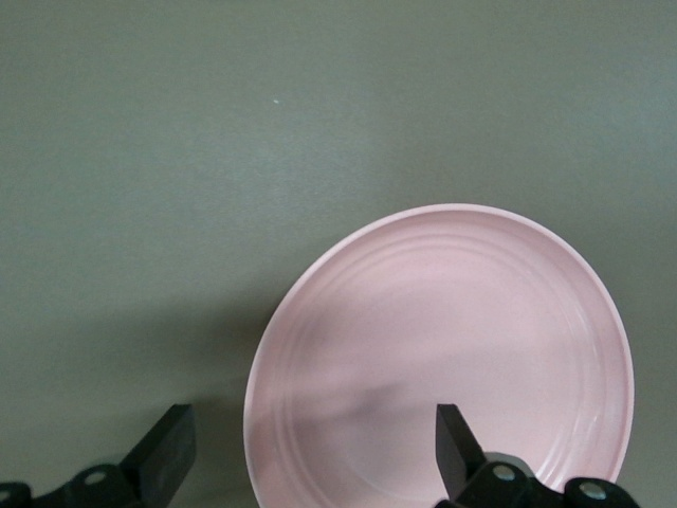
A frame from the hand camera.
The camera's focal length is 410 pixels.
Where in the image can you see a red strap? There isn't a red strap in this view.
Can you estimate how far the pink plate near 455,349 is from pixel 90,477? Just about 16.8 cm.
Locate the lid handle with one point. I can't tell, because I don't see any lid handle.
